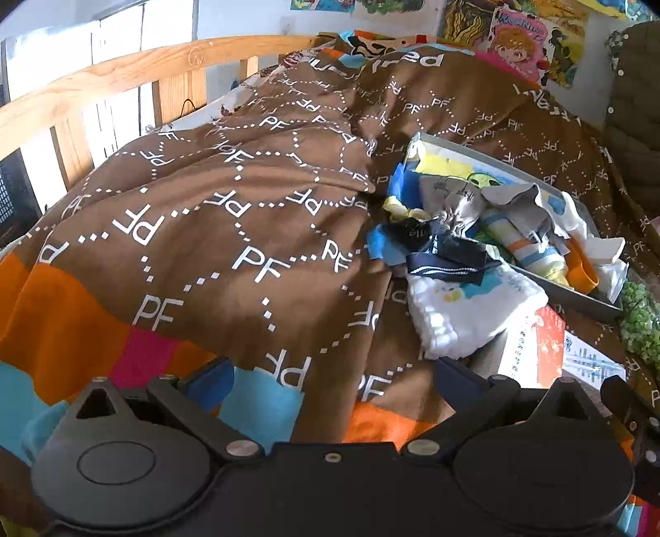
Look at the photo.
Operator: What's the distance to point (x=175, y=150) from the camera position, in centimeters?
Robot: Its depth is about 29 centimeters.
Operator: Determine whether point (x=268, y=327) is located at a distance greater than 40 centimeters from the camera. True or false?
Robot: False.
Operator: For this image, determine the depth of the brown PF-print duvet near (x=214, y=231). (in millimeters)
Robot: It's about 207 millimeters away.
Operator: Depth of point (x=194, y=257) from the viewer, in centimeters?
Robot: The depth is 19 centimeters.
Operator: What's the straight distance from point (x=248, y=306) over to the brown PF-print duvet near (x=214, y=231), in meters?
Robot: Best guess: 0.06 meters.
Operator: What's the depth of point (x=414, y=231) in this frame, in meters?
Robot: 0.29 meters or so.
